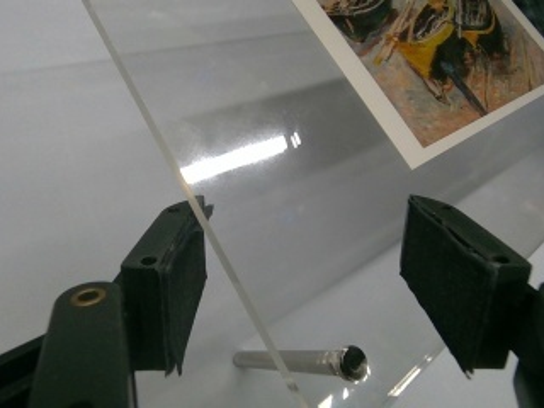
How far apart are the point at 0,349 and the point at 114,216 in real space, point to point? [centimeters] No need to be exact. 6 cm
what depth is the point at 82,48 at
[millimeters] 228 mm
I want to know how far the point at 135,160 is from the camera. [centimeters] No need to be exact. 19 cm
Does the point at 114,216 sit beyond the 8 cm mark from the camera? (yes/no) yes
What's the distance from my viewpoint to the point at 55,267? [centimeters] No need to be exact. 15 cm
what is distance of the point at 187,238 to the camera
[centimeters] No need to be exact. 8 cm
